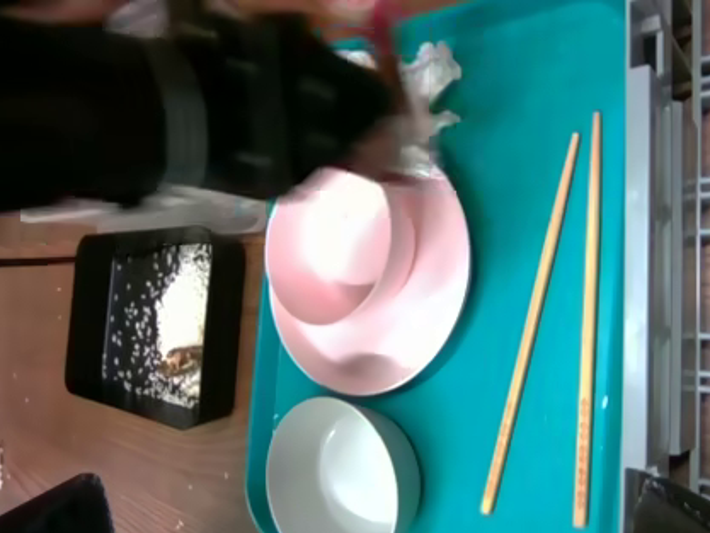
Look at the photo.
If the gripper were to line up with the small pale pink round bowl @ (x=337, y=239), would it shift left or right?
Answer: left
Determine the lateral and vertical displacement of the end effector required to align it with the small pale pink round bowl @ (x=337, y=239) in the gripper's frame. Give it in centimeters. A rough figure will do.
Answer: left: 3 / down: 6
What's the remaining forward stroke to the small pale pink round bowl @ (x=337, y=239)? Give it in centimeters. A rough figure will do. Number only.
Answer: 34
